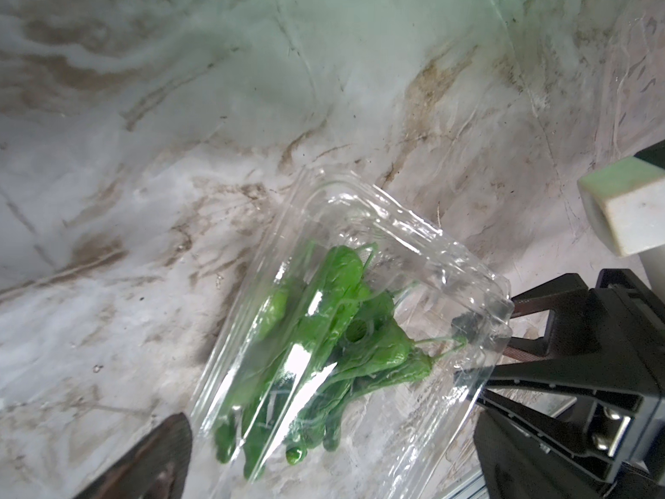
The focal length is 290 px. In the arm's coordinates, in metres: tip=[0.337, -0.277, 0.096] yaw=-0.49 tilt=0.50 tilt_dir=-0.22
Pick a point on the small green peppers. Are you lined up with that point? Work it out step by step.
Small green peppers: pixel (328, 316)
Spot straight below the gripper: (292, 352)
Offset right in the image ≈ 0.017 m
Offset up in the image ≈ 0.013 m
Image right, in the arm's axes = (cos(yaw), sin(yaw)) = (cos(-0.49), sin(-0.49)) = (0.882, -0.471)
Image up, in the arm's axes = (-sin(yaw), cos(yaw)) = (0.471, 0.882)
Move = offset right · image right + offset up · image up = 0.017 · (0.882, -0.471) + 0.013 · (0.471, 0.882) = (0.021, 0.003) m
Target = tip + move = (0.337, -0.277) + (0.021, 0.003) = (0.358, -0.274) m
Length of the move = √(0.021² + 0.003²) = 0.021 m
Lined up (within 0.02 m)? 0.021 ≥ 0.02, so no
